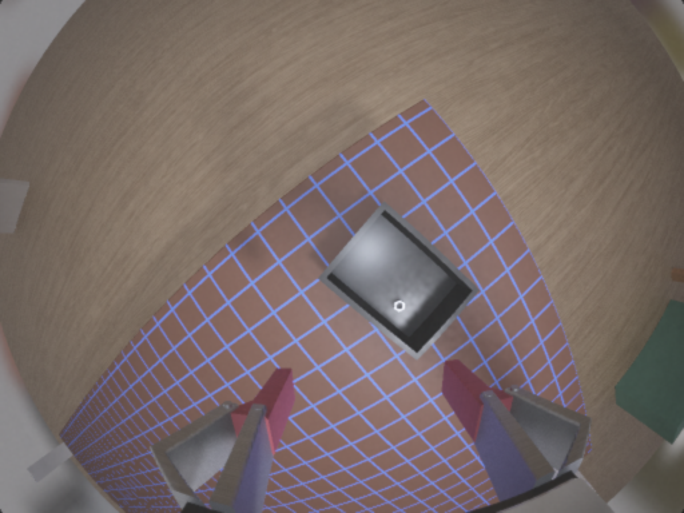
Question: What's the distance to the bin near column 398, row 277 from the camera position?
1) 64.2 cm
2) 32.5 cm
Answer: 2

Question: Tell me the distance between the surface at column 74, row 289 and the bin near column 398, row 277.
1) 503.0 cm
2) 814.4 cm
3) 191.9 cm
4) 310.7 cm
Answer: 3

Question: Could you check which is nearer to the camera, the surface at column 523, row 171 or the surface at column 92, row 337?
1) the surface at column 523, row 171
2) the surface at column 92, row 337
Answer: 1

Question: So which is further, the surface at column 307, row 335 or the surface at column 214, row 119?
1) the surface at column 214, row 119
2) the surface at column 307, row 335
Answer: 1

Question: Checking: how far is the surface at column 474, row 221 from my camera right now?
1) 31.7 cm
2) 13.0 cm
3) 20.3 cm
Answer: 1

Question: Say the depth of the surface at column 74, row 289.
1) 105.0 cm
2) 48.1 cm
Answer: 1

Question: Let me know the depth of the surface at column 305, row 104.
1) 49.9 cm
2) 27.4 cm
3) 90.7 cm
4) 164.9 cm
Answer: 3

